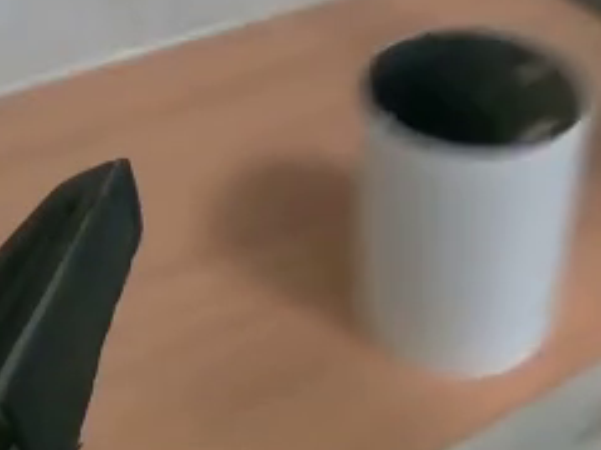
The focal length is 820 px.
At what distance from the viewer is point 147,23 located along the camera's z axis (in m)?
0.971

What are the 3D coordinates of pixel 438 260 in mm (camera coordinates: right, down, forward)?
(90, 22, 521)

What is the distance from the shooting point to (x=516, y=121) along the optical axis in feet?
1.716

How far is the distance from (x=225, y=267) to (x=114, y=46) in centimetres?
40.3

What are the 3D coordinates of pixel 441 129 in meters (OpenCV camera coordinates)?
(0.095, -0.064, 0.535)

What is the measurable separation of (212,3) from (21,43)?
22.4 centimetres

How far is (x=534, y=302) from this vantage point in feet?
1.804

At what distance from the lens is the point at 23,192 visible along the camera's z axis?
0.769 meters

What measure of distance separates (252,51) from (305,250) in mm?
346

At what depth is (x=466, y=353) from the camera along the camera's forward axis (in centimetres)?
57.4

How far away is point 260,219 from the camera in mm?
728

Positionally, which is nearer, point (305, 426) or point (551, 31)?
point (305, 426)

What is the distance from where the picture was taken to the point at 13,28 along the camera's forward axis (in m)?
0.899

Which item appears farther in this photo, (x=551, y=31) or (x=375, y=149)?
(x=551, y=31)

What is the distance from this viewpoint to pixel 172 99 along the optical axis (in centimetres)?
88.7

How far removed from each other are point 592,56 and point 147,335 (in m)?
0.600

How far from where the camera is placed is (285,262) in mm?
685

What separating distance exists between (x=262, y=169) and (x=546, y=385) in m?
0.340

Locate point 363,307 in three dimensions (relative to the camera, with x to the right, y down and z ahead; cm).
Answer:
(5.1, 6.4, 63.3)

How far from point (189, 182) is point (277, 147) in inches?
3.70
